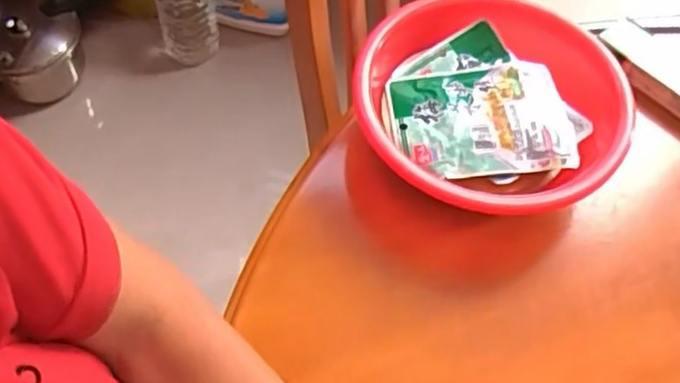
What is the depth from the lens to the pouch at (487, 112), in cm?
59.7
